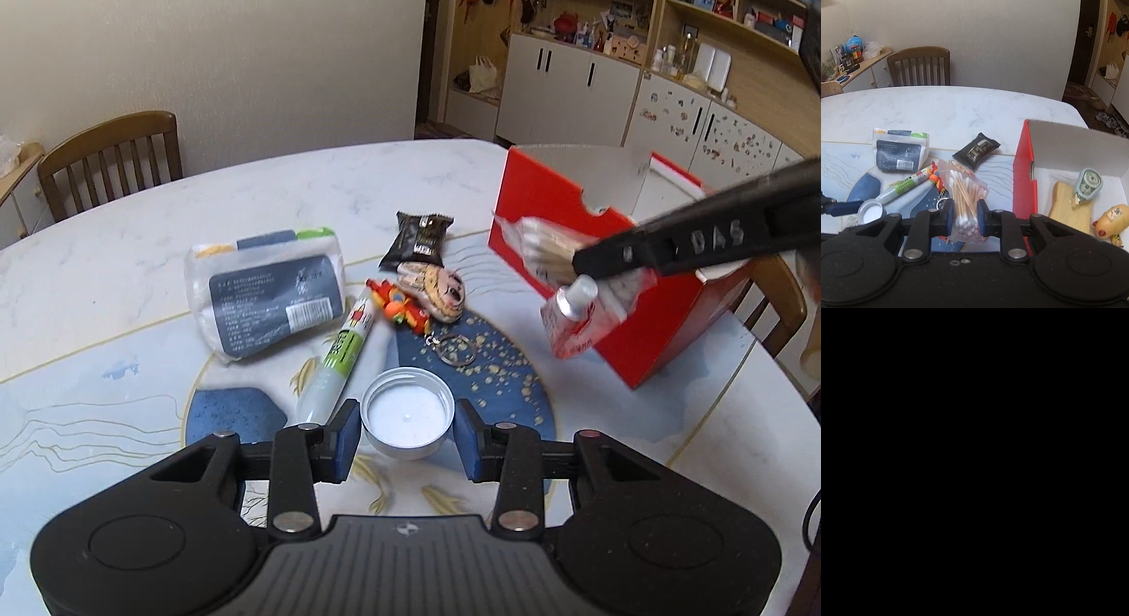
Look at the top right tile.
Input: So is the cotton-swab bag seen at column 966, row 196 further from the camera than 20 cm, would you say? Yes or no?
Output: no
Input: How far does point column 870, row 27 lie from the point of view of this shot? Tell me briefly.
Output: Point column 870, row 27 sits about 86.1 cm away.
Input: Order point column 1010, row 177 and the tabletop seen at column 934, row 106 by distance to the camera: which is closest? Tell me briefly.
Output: Point column 1010, row 177, by the look of it.
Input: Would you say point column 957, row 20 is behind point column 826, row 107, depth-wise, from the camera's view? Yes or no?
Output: yes
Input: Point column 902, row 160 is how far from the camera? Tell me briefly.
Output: The camera is 30.5 cm from point column 902, row 160.
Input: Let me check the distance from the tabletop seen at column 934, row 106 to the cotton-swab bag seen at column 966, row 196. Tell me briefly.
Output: They're about 39.8 cm apart.
